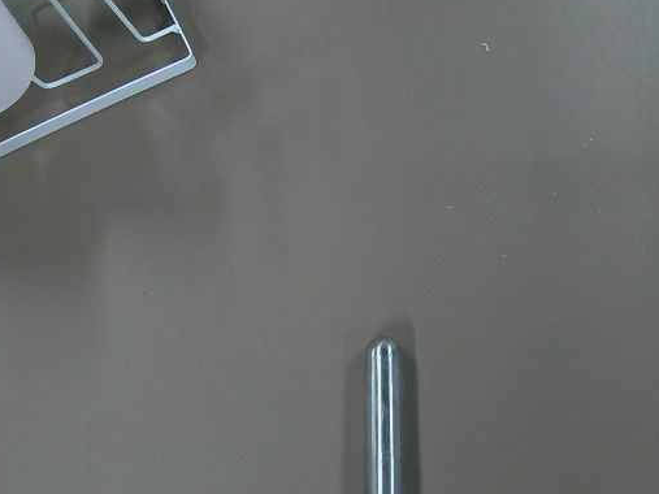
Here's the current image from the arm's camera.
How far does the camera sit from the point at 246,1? It's about 0.443 metres away.
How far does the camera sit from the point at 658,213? It's about 0.412 metres away.
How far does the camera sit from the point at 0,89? It's about 0.331 metres away.
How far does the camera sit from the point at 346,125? It's about 0.426 metres away.
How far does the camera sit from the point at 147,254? It's about 0.410 metres away.
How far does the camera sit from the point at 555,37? It's about 0.437 metres away.
